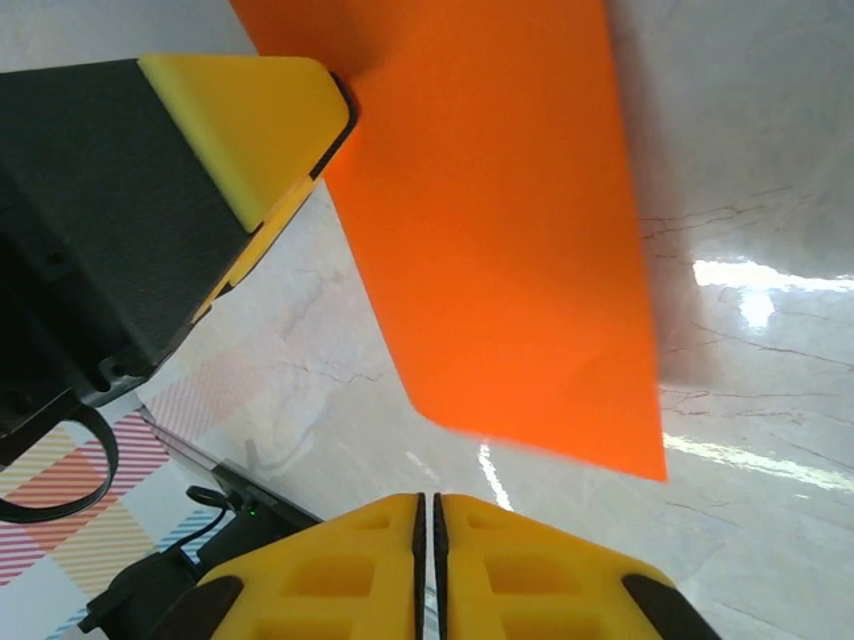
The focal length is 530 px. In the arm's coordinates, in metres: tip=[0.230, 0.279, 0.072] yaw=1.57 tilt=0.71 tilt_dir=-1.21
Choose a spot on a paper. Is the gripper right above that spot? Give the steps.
Paper: at (507, 240)
Going straight down, the gripper lands at: (584, 334)
Error right in the image ≈ -0.023 m
Error up in the image ≈ 0.019 m
Image right, in the arm's axes = (cos(yaw), sin(yaw)) = (cos(1.57), sin(1.57)) = (0.001, 1.000)
Image up, in the arm's axes = (-sin(yaw), cos(yaw)) = (-1.000, 0.001)
Move = error right × image right + error up × image up = -0.023 × (0.001, 1.000) + 0.019 × (-1.000, 0.001) = (-0.019, -0.023) m
Goal = tip + move = (0.230, 0.279) + (-0.019, -0.023) = (0.211, 0.256) m
Distance to move = √((-0.019)² + (-0.023)²) = 0.030 m
Lined up (within 0.02 m)? 0.030 ≥ 0.02, so no
